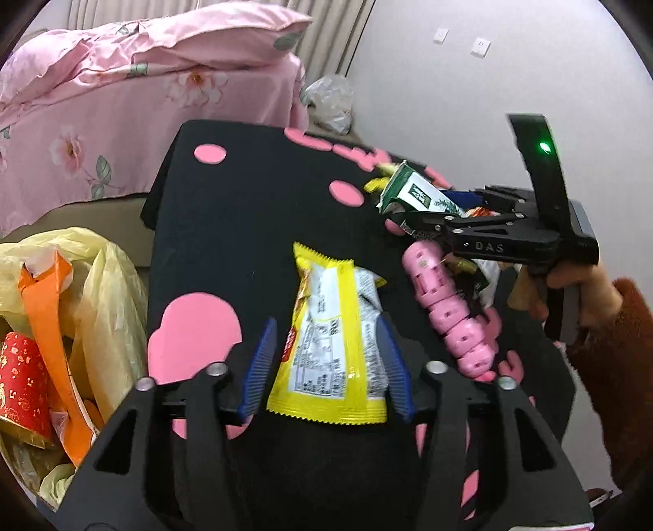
Can you tell if the black mat at (245, 213) is more than 6 inches away from the camera?
Yep.

So how far away from us is the spot at pixel (311, 442) in this picture? Tell me briefly.
The spot at pixel (311, 442) sits about 4.4 inches away.

Between the spot at pixel (307, 121) and the spot at pixel (365, 94), how much farther out is the latter? Tell me briefly.
It's 39.2 inches farther away.

How far away from the viewer does the spot at pixel (174, 337) sit? Tell me briefly.
Approximately 4.8 inches.

